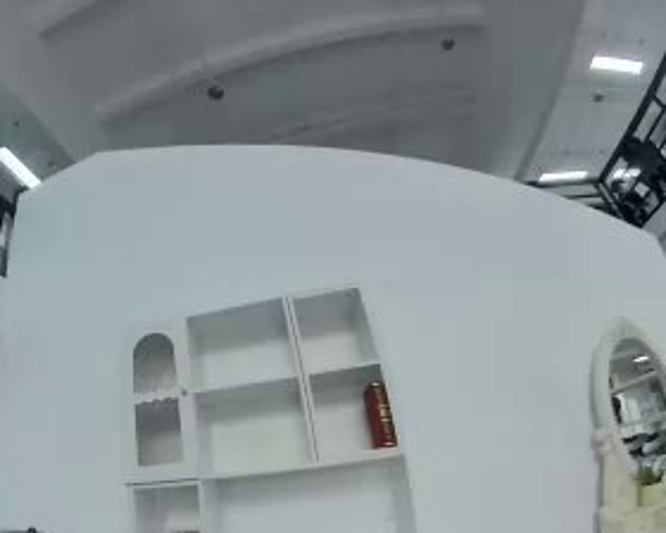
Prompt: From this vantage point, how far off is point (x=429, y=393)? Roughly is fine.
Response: approx. 150 cm

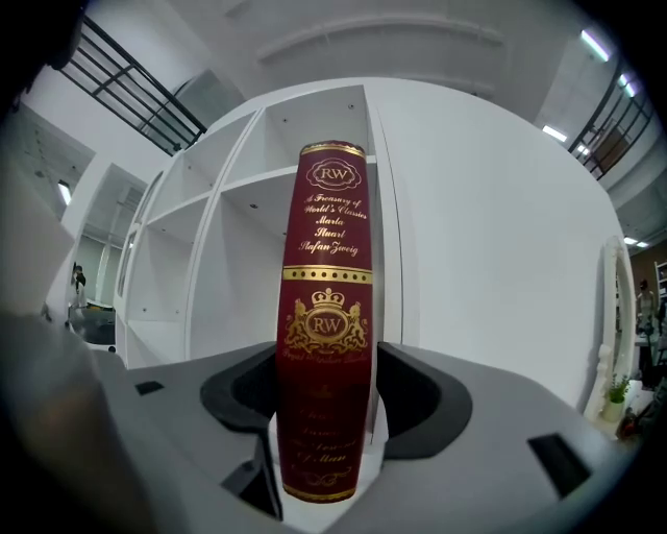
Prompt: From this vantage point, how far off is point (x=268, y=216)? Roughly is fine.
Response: approx. 32 cm

